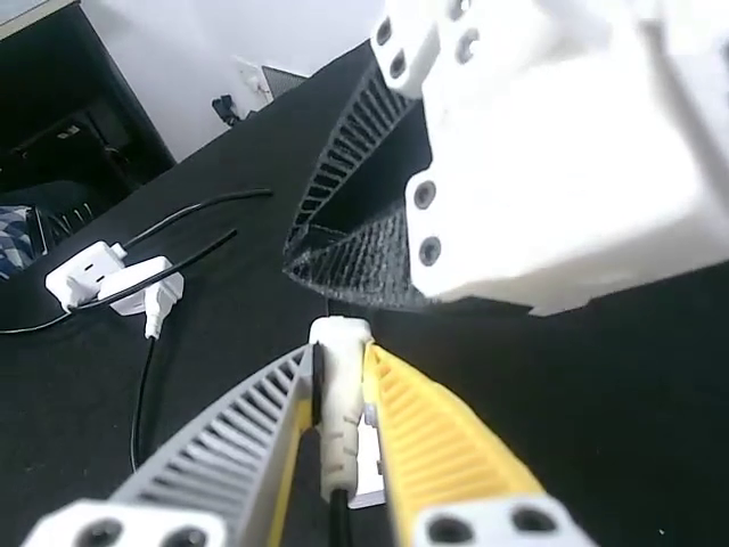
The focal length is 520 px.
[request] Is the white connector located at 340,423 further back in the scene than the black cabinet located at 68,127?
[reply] no
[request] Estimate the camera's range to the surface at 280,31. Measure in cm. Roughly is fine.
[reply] 109
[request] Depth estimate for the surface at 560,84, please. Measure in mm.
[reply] 71
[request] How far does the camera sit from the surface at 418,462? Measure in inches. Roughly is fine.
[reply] 4
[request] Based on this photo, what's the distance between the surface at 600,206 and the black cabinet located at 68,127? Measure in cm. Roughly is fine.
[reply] 146
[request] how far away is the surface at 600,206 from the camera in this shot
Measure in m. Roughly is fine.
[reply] 0.07
